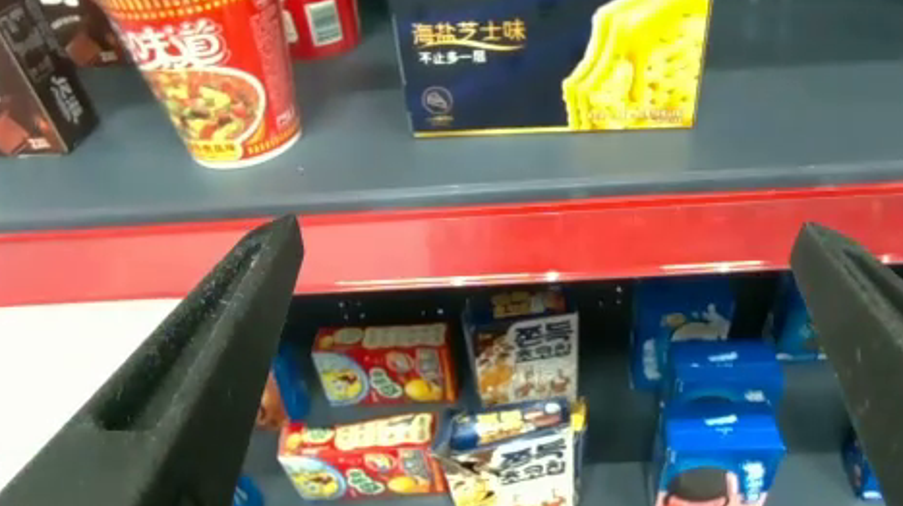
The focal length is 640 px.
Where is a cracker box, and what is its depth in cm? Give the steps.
Position in the image: (550, 20)
Edge pixels: (395, 31), (708, 21)
Apparent size = sqrt((708 - 395)^2 + (31 - 21)^2) = 313 px
Real size ≈ 15.6 cm
Distance from the camera = focal length * real size / apparent size = 640 * 15.6 / 313 = 31.9 cm
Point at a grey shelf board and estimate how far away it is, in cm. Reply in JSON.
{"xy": [873, 87], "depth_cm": 38.0}
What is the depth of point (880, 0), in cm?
48.2
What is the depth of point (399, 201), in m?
0.322
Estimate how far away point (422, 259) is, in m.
0.325
